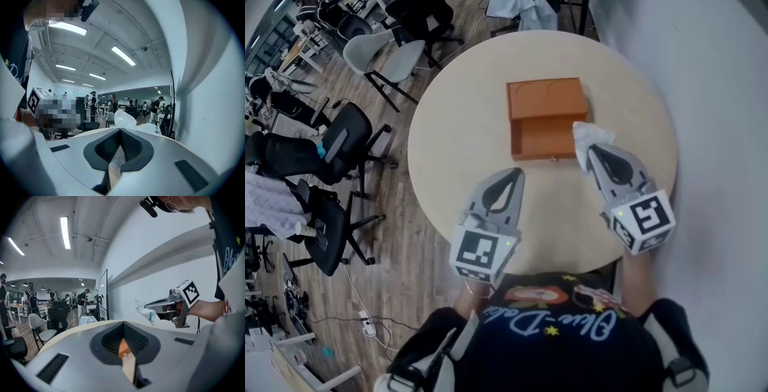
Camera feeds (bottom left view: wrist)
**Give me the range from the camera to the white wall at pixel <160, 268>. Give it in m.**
about 0.525 meters

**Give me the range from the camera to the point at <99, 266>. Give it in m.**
about 3.116 meters

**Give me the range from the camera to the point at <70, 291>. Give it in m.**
about 3.970 meters

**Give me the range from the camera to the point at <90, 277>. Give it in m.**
about 2.830 meters

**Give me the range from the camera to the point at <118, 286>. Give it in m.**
about 1.374 meters

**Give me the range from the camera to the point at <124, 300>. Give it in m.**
about 1.135 meters

